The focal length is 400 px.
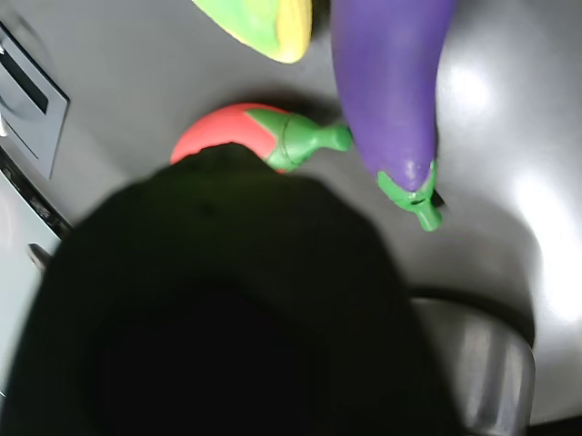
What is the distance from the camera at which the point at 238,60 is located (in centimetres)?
19.2

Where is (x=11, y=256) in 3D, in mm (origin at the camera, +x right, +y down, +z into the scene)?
(-349, 47, 401)

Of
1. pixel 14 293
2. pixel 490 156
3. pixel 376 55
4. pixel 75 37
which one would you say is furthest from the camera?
pixel 14 293

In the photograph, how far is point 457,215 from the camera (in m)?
0.199

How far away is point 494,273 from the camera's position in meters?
0.214

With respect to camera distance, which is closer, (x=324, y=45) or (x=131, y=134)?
(x=324, y=45)

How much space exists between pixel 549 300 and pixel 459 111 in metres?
0.151

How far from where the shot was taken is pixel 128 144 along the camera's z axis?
0.920 feet

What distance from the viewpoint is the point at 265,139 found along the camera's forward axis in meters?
0.181

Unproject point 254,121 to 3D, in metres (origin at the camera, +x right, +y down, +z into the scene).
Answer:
(-0.013, -0.047, 0.183)

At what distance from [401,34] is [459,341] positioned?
0.173 m

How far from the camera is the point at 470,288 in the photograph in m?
0.230

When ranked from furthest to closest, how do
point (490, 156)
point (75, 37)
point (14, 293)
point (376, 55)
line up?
point (14, 293) > point (75, 37) > point (490, 156) > point (376, 55)

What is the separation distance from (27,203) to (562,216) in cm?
55.2

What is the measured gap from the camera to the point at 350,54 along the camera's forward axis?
0.132 metres

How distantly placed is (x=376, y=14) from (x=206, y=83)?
12.3 cm

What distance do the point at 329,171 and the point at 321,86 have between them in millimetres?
51

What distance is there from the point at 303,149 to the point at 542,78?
119 millimetres

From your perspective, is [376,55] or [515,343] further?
[515,343]

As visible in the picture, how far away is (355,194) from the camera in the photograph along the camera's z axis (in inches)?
8.64

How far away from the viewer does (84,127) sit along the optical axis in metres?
0.291

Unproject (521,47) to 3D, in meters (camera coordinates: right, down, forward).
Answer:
(0.101, -0.073, 0.123)
